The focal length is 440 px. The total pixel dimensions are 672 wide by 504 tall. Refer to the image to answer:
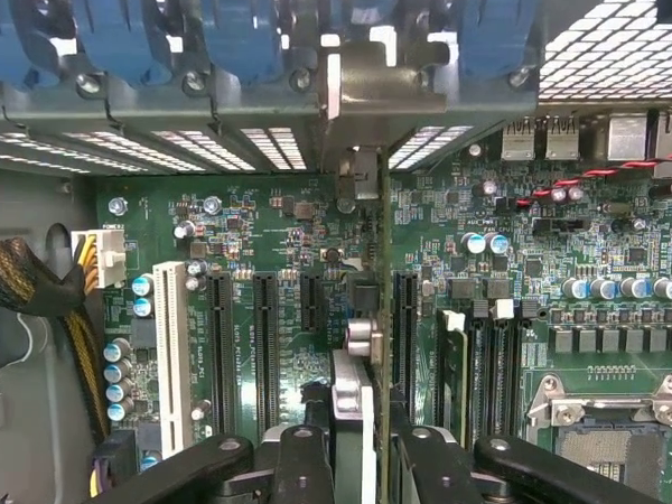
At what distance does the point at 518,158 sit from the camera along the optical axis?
17.9cm

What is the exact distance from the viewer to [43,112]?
0.084 meters

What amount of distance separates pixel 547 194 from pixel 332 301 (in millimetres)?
101

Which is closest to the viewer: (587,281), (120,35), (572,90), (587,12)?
(120,35)

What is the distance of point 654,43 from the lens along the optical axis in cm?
10.7

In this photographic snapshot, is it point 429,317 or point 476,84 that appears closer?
point 476,84

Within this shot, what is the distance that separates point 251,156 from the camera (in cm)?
14.2

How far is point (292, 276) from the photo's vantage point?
195 mm

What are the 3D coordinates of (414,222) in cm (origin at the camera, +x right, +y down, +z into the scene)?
(3.4, -1.3, 19.4)

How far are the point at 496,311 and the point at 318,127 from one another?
0.120 metres

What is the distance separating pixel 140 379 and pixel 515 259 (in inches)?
6.98

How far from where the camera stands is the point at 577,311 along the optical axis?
7.76 inches

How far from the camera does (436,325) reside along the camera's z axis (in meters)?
0.197

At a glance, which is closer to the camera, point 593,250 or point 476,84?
point 476,84

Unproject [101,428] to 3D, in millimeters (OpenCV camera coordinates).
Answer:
(-107, 80, 195)

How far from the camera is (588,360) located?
20.0 centimetres

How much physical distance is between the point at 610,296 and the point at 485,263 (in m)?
0.055

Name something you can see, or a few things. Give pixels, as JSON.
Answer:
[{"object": "gpu", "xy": [382, 325]}]
